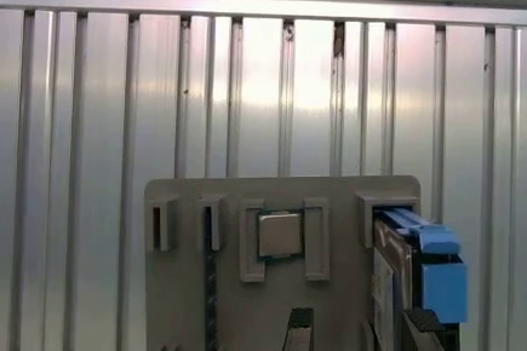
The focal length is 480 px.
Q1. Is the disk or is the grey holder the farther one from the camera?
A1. The grey holder

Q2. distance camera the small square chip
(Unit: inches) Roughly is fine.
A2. 14 inches

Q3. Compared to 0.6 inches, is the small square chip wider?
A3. Yes

